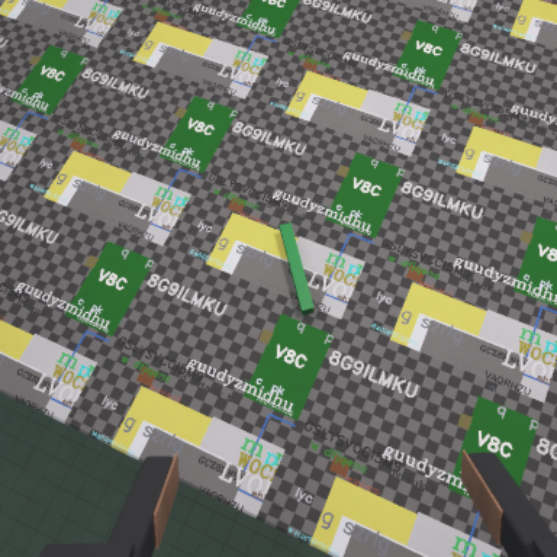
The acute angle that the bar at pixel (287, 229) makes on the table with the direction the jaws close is 77°.
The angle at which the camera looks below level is 70°.
